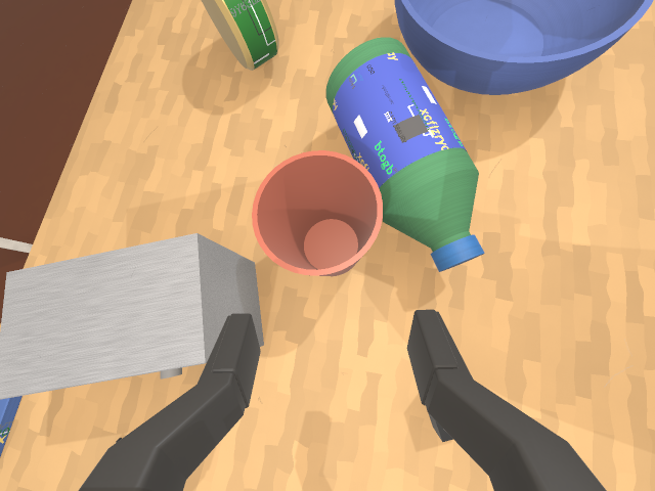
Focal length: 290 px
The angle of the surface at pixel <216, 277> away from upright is 0°.
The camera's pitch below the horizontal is 75°.
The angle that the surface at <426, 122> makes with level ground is 14°.
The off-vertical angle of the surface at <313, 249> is 90°.
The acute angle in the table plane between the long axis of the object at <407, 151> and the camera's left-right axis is 69°.
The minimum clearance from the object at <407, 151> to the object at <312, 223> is 1.1 cm.
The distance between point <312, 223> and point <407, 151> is 9.3 cm.
